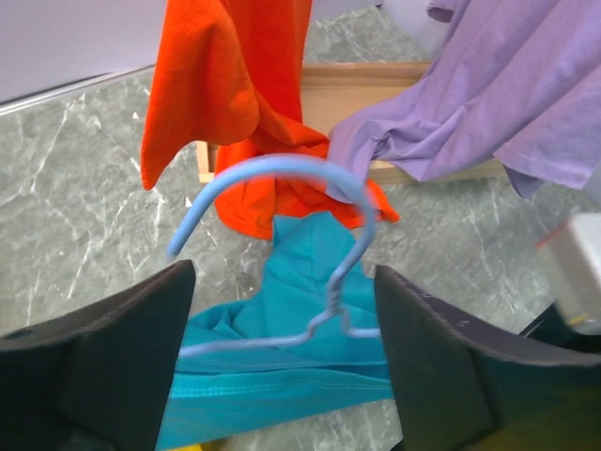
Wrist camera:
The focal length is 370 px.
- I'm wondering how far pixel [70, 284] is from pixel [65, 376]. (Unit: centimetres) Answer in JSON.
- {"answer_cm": 47.6}
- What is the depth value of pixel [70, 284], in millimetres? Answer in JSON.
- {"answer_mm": 470}
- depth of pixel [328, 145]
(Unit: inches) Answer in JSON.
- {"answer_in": 21.0}
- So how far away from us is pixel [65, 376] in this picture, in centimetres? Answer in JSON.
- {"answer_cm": 6.8}
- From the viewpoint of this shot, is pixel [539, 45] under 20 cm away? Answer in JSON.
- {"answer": false}
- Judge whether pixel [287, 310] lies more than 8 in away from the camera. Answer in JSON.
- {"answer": true}
